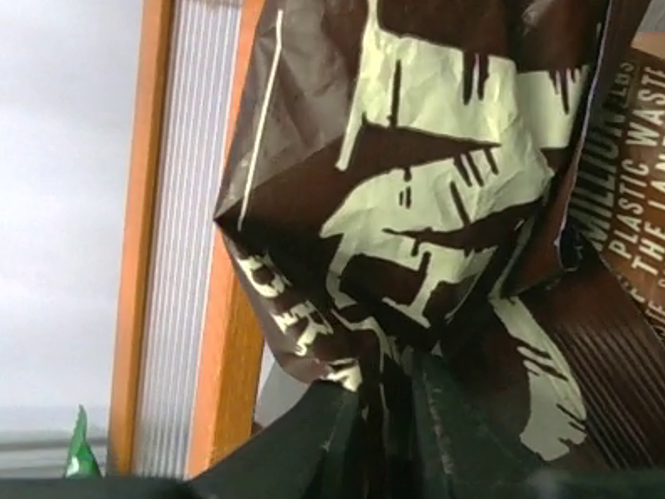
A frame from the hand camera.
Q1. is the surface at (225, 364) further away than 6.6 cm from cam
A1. Yes.

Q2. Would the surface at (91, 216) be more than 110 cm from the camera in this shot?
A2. No.

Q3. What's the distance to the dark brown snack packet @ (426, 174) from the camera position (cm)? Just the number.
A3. 11.7

